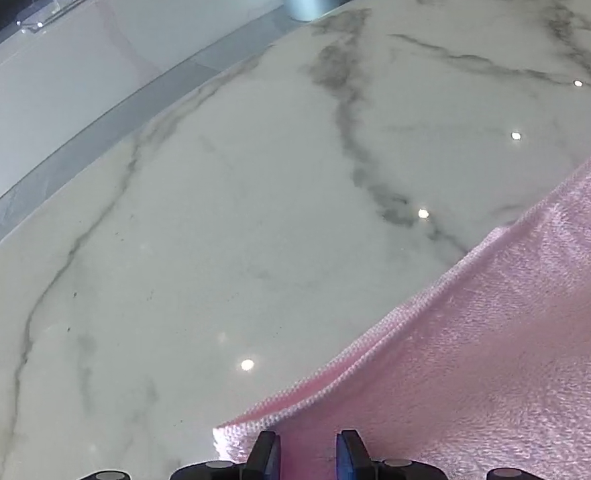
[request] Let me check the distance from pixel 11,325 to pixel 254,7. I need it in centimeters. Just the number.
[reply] 135.1
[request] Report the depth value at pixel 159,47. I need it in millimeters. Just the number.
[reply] 1276
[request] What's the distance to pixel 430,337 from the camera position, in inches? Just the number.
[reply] 6.2
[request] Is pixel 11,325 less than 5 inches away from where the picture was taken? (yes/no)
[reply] no
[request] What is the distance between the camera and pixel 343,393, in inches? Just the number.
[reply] 5.7
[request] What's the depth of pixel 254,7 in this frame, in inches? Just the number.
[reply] 54.4
